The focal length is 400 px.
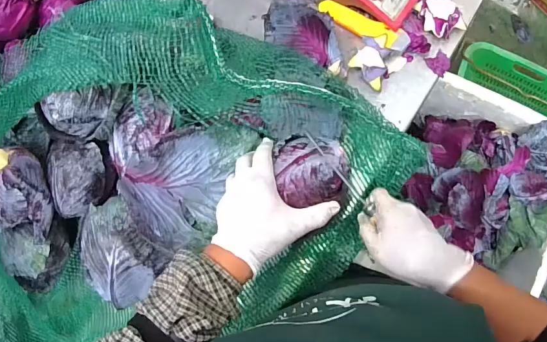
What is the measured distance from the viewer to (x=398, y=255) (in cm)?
37.7

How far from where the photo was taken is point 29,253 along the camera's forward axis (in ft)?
1.575

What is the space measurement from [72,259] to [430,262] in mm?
493

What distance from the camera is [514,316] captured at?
0.292 metres

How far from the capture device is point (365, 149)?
0.447 metres

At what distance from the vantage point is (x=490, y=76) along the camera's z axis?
1.027m

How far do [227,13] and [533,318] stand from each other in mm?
579

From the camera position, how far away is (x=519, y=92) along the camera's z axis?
991 millimetres

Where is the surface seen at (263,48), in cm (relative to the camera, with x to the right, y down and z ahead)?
(-1.4, -16.3, 51.1)

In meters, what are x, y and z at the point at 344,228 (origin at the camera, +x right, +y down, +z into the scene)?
(0.088, 0.071, 0.485)

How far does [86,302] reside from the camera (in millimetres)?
526

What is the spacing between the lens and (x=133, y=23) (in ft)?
1.359

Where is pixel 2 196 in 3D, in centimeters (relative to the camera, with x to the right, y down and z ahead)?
(-34.6, 3.2, 41.9)

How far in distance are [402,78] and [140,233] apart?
1.279 ft

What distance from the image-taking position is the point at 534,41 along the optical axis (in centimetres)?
125.0

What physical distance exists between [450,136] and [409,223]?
51.3 centimetres
